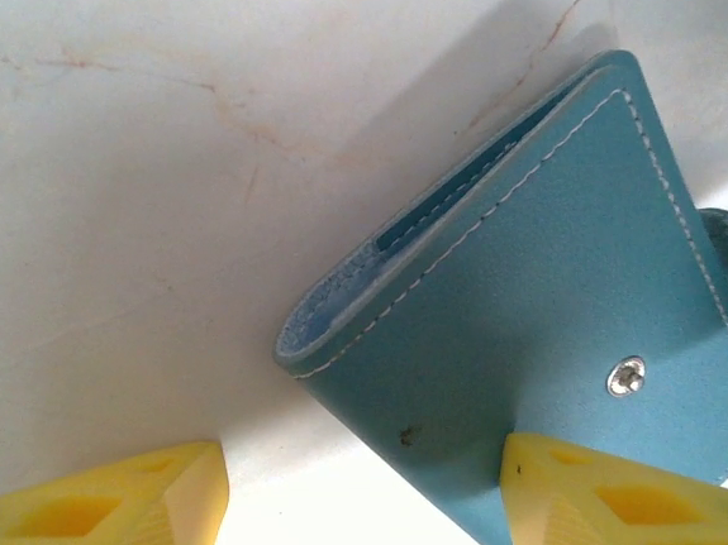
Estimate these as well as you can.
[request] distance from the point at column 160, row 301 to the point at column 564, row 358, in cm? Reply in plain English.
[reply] From the point at column 160, row 301 to the point at column 564, row 358 it is 6.9 cm.
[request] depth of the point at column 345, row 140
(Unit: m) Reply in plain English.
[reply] The distance from the camera to the point at column 345, row 140 is 0.081 m.
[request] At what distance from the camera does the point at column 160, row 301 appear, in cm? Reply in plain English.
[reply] The range from the camera to the point at column 160, row 301 is 7.8 cm.
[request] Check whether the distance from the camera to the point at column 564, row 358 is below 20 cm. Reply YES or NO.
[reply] YES
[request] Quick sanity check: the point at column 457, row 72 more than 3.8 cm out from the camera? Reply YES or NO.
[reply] YES
